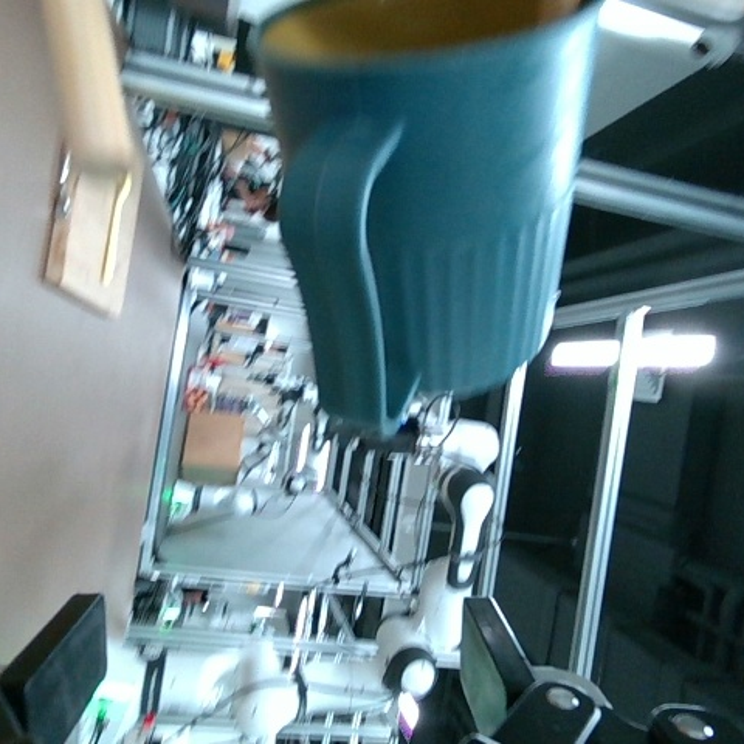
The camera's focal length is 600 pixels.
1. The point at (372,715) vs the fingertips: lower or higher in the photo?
Lower
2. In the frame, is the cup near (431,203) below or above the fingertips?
Above
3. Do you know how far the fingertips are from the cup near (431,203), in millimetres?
About 116 mm
